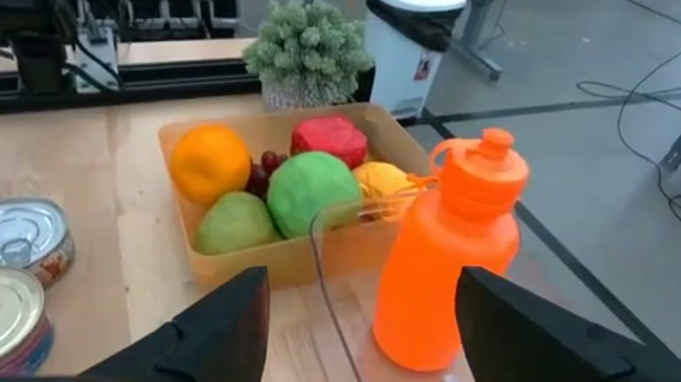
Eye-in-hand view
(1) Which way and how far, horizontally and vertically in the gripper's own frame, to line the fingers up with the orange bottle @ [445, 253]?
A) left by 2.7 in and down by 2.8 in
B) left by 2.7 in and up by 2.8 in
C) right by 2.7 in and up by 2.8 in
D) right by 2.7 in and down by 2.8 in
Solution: D
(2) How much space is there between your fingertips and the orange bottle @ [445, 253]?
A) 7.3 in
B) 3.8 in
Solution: A
